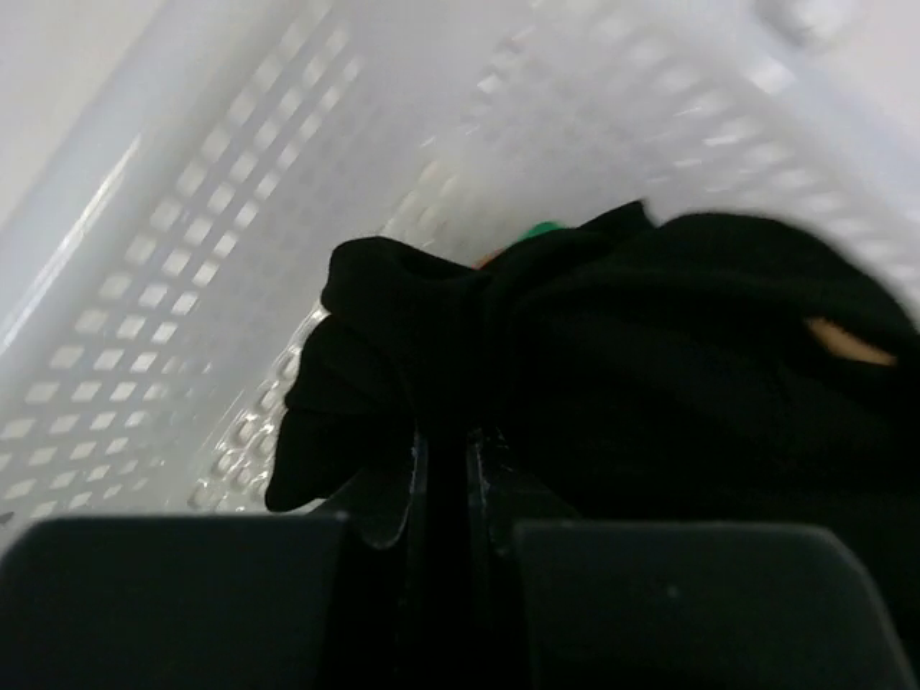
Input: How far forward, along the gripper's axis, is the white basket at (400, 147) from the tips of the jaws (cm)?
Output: Around 11.0cm
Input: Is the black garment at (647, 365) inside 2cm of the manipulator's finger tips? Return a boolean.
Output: False
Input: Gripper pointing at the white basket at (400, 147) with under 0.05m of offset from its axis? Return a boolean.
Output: True
